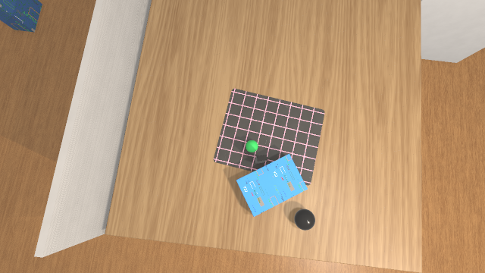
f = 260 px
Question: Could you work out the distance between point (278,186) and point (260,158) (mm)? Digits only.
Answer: 118

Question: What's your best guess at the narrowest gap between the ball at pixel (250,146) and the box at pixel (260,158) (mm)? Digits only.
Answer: 23

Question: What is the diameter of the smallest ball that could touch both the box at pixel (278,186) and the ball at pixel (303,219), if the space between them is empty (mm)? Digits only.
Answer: 51

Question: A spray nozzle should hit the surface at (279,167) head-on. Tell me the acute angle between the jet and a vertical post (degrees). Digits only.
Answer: 0

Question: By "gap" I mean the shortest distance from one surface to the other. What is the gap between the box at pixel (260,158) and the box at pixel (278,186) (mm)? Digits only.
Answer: 12

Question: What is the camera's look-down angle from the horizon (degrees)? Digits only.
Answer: 80

